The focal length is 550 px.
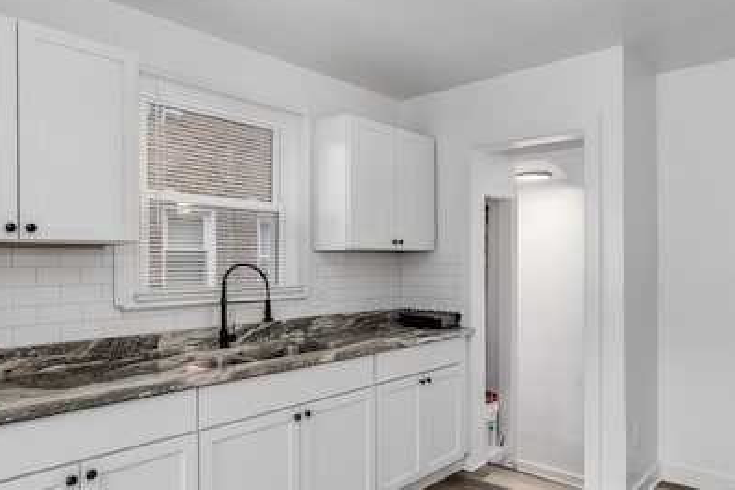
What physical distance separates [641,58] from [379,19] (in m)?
1.58

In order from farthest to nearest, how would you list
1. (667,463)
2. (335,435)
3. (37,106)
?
(667,463) > (335,435) > (37,106)

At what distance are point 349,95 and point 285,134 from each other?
63cm

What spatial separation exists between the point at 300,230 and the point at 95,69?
1421 millimetres

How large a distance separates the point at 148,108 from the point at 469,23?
1.64 m

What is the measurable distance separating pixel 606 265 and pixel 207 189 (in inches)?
88.0

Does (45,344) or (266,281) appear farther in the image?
(266,281)

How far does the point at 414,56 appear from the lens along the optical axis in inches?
128

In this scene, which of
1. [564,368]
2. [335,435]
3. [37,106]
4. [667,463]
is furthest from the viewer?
[564,368]

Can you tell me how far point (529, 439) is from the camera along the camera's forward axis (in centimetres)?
516

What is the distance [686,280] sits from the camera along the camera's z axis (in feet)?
10.5

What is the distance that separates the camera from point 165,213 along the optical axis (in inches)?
116

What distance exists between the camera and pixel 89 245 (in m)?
2.62

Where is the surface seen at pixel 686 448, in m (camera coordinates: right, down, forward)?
(2.01, 1.29, 3.17)

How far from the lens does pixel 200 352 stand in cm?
289

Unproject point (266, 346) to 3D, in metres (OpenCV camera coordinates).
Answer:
(-0.52, 0.55, 3.04)

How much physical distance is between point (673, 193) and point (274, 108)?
2529 millimetres

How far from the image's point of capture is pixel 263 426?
96.8 inches

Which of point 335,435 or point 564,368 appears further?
point 564,368

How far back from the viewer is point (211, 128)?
3.14 meters

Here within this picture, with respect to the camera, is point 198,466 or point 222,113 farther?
point 222,113

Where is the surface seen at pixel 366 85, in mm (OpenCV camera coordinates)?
(16, -1088, 3863)

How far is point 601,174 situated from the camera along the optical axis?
9.76 feet
